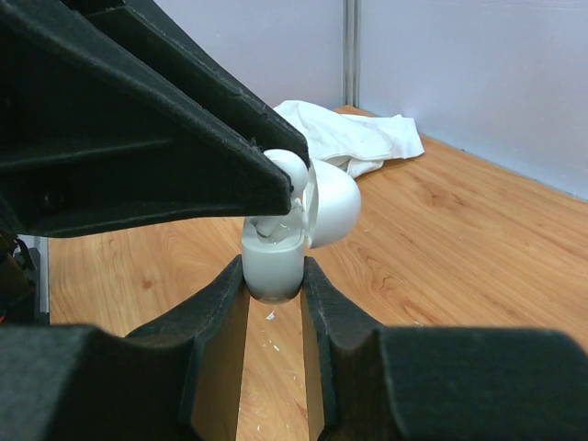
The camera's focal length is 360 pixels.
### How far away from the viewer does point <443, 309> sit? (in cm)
38.9 centimeters or so.

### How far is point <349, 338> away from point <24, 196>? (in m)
I'd say 0.096 meters.

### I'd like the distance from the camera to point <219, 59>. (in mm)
Roughly 734 millimeters from the viewpoint.

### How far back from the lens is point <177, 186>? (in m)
About 0.103 meters.

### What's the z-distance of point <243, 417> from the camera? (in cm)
Somewhere near 31.5 centimeters.

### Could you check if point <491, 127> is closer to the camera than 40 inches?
yes

